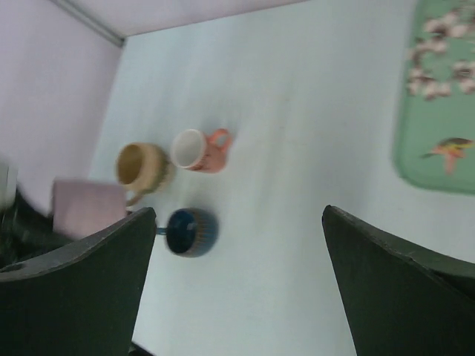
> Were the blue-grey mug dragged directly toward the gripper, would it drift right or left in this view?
right
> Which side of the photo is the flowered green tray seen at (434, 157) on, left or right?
right
